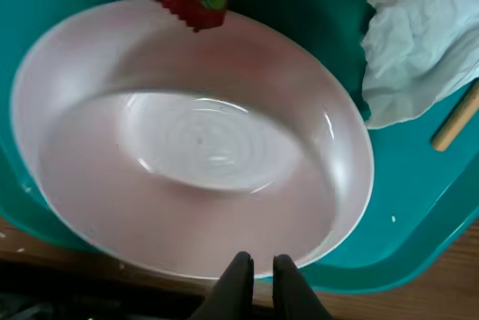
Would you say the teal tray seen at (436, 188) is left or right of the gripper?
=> right
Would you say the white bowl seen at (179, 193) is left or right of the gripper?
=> left
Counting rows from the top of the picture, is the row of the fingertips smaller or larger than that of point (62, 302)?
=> smaller
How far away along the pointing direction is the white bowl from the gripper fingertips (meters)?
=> ~0.080 metres
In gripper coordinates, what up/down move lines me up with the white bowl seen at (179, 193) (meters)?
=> down by 0.022 metres
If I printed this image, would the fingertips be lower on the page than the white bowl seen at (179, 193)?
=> yes
